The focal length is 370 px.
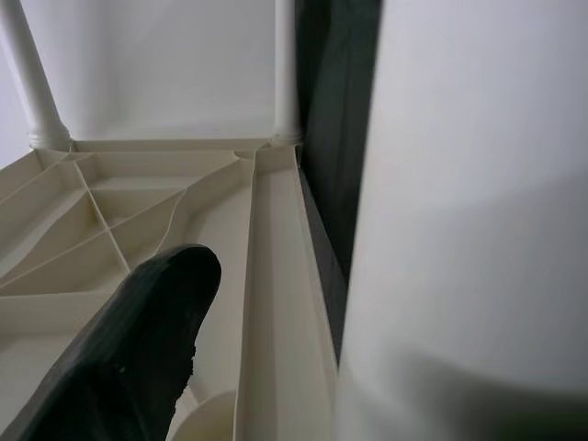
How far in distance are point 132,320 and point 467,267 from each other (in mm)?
62

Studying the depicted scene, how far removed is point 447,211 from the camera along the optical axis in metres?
0.07

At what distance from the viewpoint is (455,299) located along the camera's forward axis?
72mm

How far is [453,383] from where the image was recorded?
0.07 metres

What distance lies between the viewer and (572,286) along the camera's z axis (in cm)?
6.3

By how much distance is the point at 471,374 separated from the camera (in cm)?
7.2

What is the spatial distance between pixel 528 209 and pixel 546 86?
20 millimetres

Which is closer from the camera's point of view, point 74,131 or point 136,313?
point 136,313

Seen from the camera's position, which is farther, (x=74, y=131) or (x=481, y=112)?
(x=74, y=131)

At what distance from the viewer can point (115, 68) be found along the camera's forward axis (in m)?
0.53

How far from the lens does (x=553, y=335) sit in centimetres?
6.5

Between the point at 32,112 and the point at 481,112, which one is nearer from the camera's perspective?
the point at 481,112

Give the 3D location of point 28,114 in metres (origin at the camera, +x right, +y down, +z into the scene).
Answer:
(-0.357, -0.137, 0.508)

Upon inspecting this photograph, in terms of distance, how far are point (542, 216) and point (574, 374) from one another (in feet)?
0.10

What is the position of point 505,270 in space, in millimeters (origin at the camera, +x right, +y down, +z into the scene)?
(38, 10, 66)

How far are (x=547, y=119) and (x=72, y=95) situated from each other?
2.059ft

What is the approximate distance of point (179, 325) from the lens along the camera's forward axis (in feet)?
0.25

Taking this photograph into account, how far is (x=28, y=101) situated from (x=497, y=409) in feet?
2.02

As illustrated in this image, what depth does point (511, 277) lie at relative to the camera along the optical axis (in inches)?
2.58

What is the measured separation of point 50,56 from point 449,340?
63.9cm

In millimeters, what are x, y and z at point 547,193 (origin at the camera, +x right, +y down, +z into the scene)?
(42, -4, 61)
